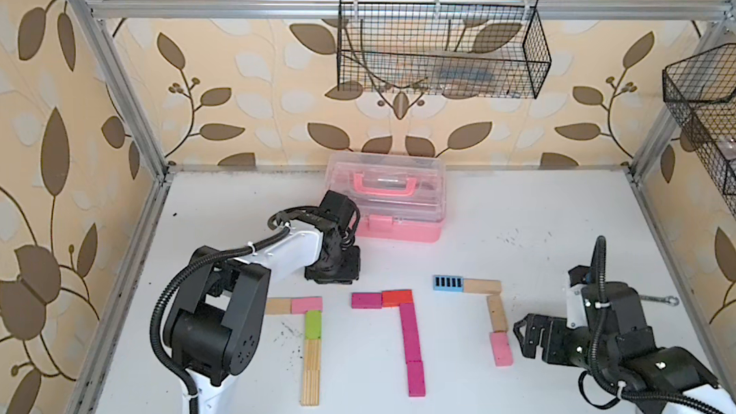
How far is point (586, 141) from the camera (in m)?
1.193
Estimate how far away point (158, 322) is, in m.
0.499
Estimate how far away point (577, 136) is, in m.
1.192
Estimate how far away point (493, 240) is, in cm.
109.6
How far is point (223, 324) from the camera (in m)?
0.551
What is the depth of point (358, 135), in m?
1.192
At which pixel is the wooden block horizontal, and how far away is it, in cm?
(491, 286), 101.5 cm
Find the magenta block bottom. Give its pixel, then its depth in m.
(417, 382), 0.890 m
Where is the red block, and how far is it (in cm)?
(389, 298), 99.1 cm
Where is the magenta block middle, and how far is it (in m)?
(409, 322), 0.971 m
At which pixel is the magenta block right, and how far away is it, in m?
(411, 347), 0.929 m
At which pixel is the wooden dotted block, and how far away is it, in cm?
(499, 312), 98.1 cm
